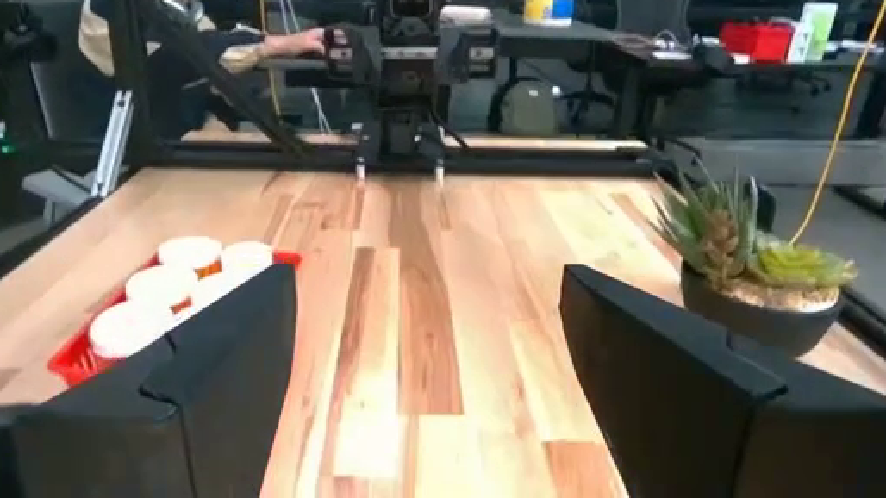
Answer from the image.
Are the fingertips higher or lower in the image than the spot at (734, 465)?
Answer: higher
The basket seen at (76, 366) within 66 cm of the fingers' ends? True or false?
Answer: true
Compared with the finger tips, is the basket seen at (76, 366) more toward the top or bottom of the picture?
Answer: bottom
